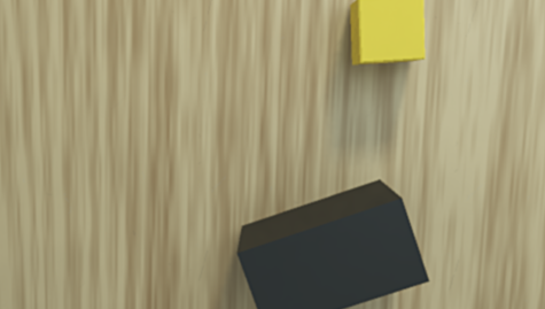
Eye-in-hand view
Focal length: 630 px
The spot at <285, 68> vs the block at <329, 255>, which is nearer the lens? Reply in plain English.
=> the block at <329, 255>
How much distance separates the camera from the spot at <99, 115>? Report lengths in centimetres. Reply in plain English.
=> Close to 41.1 centimetres.
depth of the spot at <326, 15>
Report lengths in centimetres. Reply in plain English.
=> About 40.6 centimetres.
